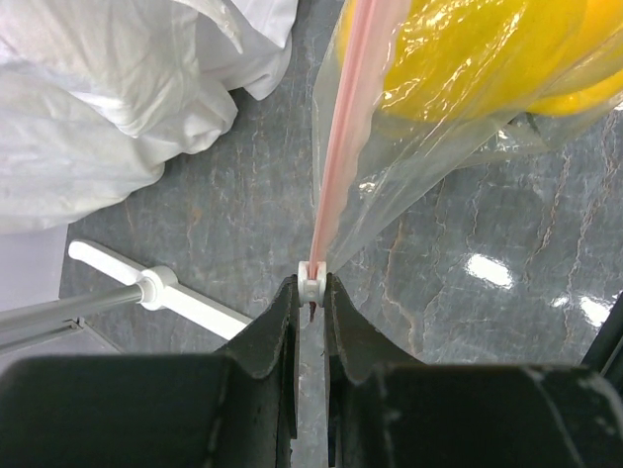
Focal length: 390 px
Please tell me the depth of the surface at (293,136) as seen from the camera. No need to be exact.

about 17 inches

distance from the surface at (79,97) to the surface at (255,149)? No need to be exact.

about 9 inches

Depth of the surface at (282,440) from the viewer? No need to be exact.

about 3 inches

